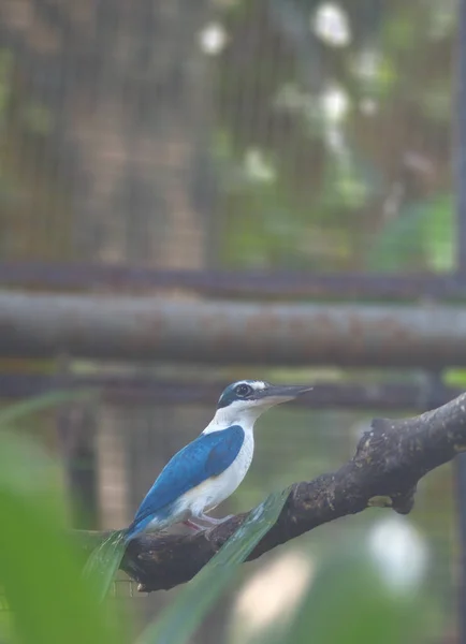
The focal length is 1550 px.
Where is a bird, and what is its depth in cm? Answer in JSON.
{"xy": [199, 472], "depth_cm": 124.4}
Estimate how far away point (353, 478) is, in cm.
105.8
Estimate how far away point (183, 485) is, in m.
1.24
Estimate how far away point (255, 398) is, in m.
1.25
